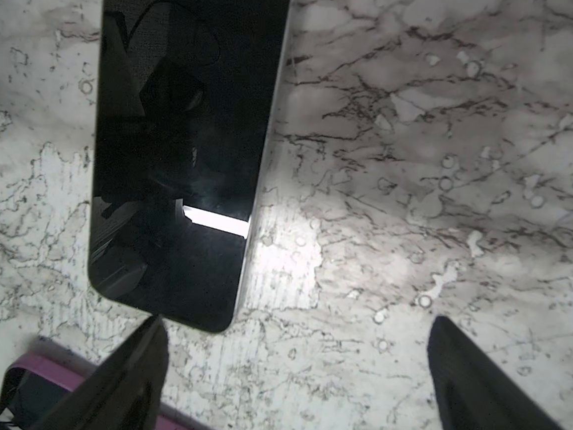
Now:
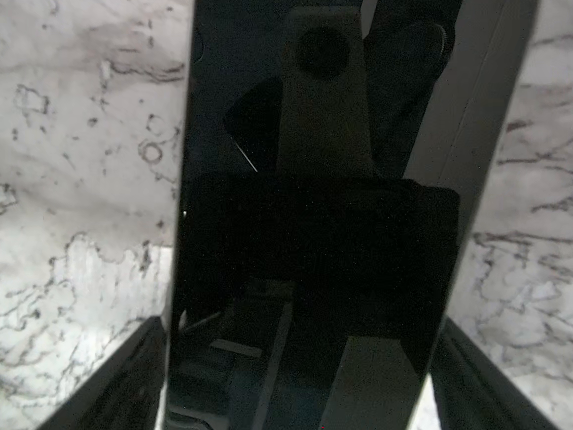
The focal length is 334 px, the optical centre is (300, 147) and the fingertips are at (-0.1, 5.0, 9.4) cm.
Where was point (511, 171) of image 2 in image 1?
[304, 90]
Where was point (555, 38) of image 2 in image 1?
out of view
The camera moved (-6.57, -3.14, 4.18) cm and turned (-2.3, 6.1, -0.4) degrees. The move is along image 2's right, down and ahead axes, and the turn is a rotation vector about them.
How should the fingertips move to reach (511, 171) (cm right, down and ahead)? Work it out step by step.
Same point in image 1: (304, 90)
Lens distortion: small
Corrected for the turn = (304, 90) rotated by (2.3, -6.1, 0.4) degrees = (269, 76)
Parallax in x = 269 - 511 = -242 px
Pixels from centre = 269 - 300 = -31 px
Depth = (focal length * move right - pixels from centre * move ahead) / parallax = (334 * (-6.57) - (-31) * 4.18) / (-242) = (-2194.38 - (-129.58)) / (-242) = -2064.8 / (-242) = 8.5 cm
Right of the camera = (x - centre x) * depth / focal length = (511 - 300) * 8.5 / 334 = 5.4 cm
Down from the camera = (y - centre y) * depth / focal length = (171 - 147) * 8.5 / 334 = 0.6 cm
Offset = (right, down, depth) - fingertips = (5.4, 0.6, 8.5) - (-0.1, 5.0, 9.4) = (5.5, -4.4, -0.9) cm
Between the fingers? no
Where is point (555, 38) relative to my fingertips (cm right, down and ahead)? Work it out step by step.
Same point in image 1: out of view, so can't triangulate
Depth ≈ 7.8 cm
Right of the camera ≈ 6.0 cm
Down from the camera ≈ -2.4 cm
Offset = (right, down, depth) - fingertips = (6.0, -2.4, 7.8) - (-0.1, 5.0, 9.4) = (6.1, -7.4, -1.6) cm
Between the fingers? no
